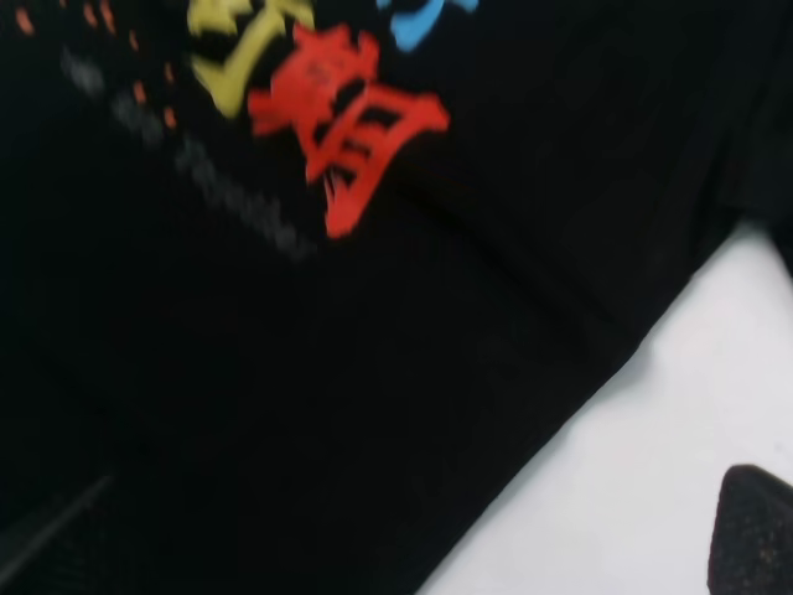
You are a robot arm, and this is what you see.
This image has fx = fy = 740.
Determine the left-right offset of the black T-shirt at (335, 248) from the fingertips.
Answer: Left 1.0in.
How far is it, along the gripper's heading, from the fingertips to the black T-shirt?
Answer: Roughly 7.0in.
